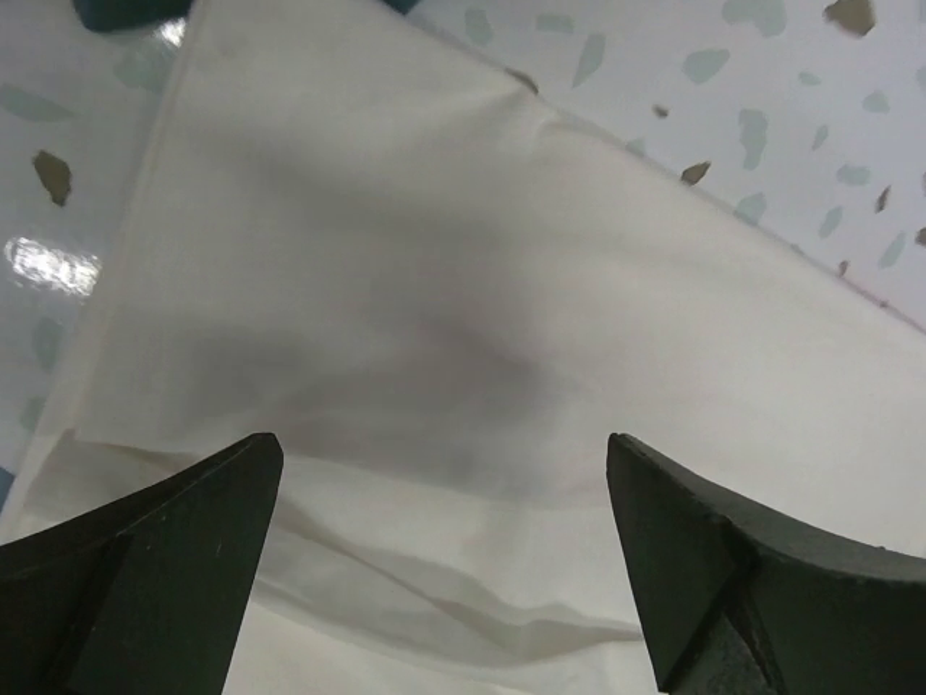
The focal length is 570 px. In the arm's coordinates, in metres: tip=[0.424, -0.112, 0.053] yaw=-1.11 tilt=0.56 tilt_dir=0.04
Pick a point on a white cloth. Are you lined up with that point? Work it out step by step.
White cloth: at (384, 264)
Going straight down, the gripper lands at: (417, 393)
Error right in the picture: about -0.009 m
Error up in the picture: about 0.042 m
Picture right, in the arm's axes = (cos(yaw), sin(yaw)) = (cos(-1.11), sin(-1.11)) = (0.445, -0.896)
Picture up, in the arm's axes = (-sin(yaw), cos(yaw)) = (0.896, 0.445)
Move = error right * picture right + error up * picture up = -0.009 * (0.445, -0.896) + 0.042 * (0.896, 0.445) = (0.034, 0.027) m
New position = tip + move = (0.424, -0.112) + (0.034, 0.027) = (0.458, -0.085) m
Distance to move = sqrt(0.034^2 + 0.027^2) = 0.043 m
Lined up (within 0.02 m)? 0.043 >= 0.02, so no
